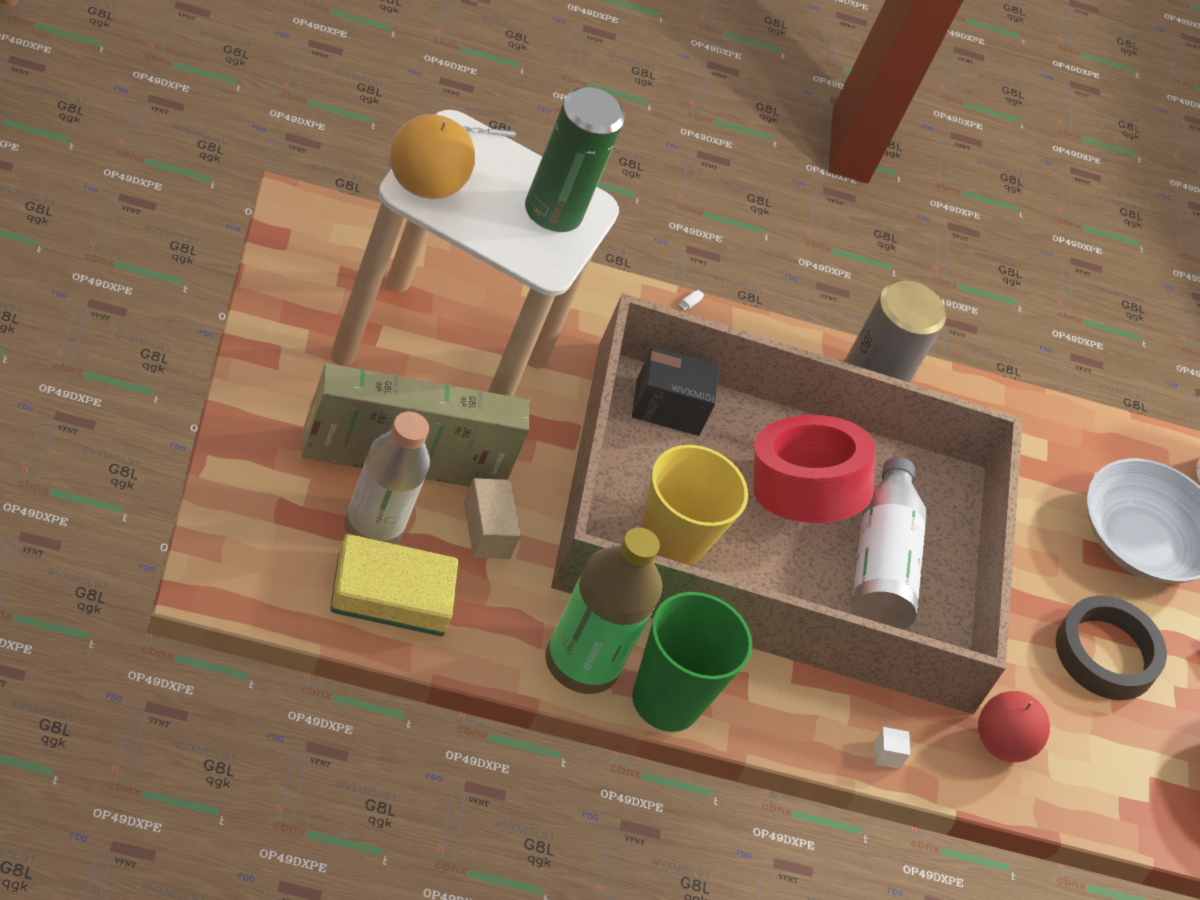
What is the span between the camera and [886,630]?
2.614m

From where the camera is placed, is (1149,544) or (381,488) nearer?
(381,488)

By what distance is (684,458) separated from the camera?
2674 mm

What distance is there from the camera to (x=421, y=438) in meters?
2.507

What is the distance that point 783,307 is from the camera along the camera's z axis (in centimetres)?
411.4

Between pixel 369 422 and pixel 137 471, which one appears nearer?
pixel 369 422

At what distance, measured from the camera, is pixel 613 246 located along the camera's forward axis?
409.3 cm

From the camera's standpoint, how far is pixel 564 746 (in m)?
3.558

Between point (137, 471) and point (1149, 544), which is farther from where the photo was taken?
point (137, 471)

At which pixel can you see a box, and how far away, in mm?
(675, 391), 2747 mm

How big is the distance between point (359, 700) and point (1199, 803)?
3.818ft

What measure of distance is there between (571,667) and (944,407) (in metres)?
0.493

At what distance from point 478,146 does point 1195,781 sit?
0.866 meters

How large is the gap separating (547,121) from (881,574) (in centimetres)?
166.8

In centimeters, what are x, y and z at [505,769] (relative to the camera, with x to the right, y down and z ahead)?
(-11.1, 37.6, 351.3)

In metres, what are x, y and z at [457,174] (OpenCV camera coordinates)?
(-0.121, -0.234, 2.532)

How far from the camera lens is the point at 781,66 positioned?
4.421 metres

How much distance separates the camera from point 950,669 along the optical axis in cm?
263.8
